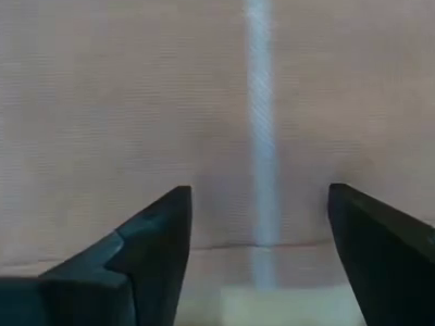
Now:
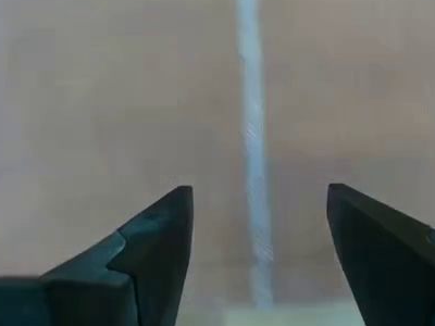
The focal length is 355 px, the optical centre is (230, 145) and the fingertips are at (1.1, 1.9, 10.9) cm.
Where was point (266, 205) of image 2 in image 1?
[273, 188]
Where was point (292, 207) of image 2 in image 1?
[300, 189]
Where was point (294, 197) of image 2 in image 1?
[302, 179]
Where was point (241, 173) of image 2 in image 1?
[247, 155]
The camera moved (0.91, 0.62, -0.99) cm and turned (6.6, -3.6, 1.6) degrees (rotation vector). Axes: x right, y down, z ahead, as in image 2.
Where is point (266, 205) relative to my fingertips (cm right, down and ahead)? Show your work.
Match in image 1: (273, 188)
Lens distortion: small
Corrected for the turn = (273, 188) rotated by (-6.6, 3.6, -1.6) degrees = (299, 229)
Shift in x = 299 - 266 = 33 px
Pixels from centre = 299 - 230 = 69 px
Depth = (focal length · move right - pixels from centre · move ahead) / shift = (355 · 0.91 - 69 · (-0.99)) / 33 = (323.05 - (-68.31)) / 33 = 391.36 / 33 = 11.9 cm
Right of the camera = (x - centre x) · depth / focal length = (266 - 230) · 11.9 / 355 = 1.2 cm
Down from the camera = (y - centre y) · depth / focal length = (205 - 145) · 11.9 / 355 = 2.0 cm
Offset = (right, down, depth) - fingertips = (1.2, 2.0, 11.9) - (1.1, 1.9, 10.9) = (0.1, 0.1, 1.0) cm
Between the fingers? maybe
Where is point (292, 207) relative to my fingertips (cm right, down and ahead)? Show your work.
Match in image 1: (300, 189)
Lens distortion: small
Corrected for the turn = (300, 189) rotated by (-6.6, 3.6, -1.6) degrees = (327, 230)
Shift in x = 327 - 292 = 35 px
Pixels from centre = 327 - 230 = 97 px
Depth = (focal length · move right - pixels from centre · move ahead) / shift = (355 · 0.91 - 97 · (-0.99)) / 35 = (323.05 - (-96.03)) / 35 = 419.08 / 35 = 12.0 cm
Right of the camera = (x - centre x) · depth / focal length = (292 - 230) · 12.0 / 355 = 2.1 cm
Down from the camera = (y - centre y) · depth / focal length = (207 - 145) · 12.0 / 355 = 2.1 cm
Offset = (right, down, depth) - fingertips = (2.1, 2.1, 12.0) - (1.1, 1.9, 10.9) = (1.0, 0.2, 1.1) cm
Between the fingers? maybe
